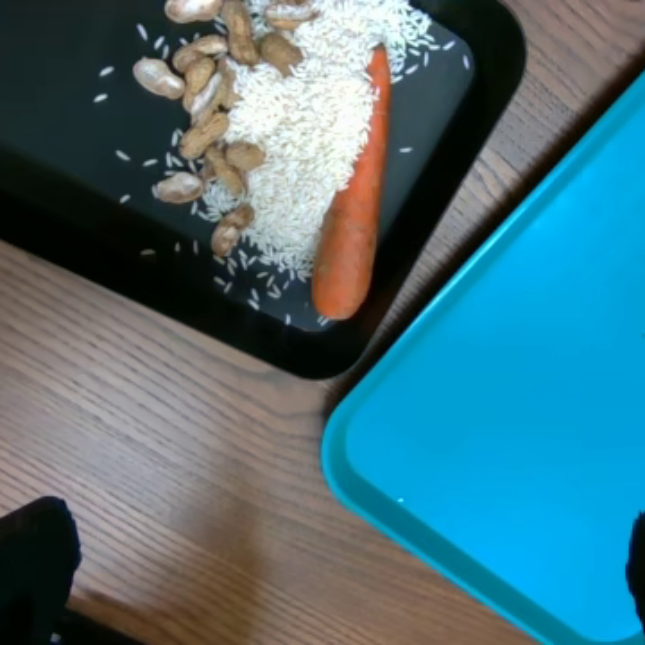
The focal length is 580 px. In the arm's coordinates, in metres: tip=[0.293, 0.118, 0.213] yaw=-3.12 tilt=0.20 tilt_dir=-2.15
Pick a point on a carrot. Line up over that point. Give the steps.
Carrot: pixel (346, 249)
Spot straight below the gripper: (307, 273)
Error right in the image ≈ 0.018 m
Error up in the image ≈ 0.014 m
Image right, in the arm's axes = (cos(yaw), sin(yaw)) = (cos(-3.12), sin(-3.12)) = (-1.000, -0.022)
Image up, in the arm's axes = (-sin(yaw), cos(yaw)) = (0.022, -1.000)
Move = error right × image right + error up × image up = 0.018 × (-1.000, -0.022) + 0.014 × (0.022, -1.000) = (-0.018, -0.014) m
New position = tip + move = (0.293, 0.118) + (-0.018, -0.014) = (0.275, 0.104) m
Distance to move = √((-0.018)² + (-0.014)²) = 0.023 m
Lined up before moving (within 0.02 m)? 0.023 ≥ 0.02, so no
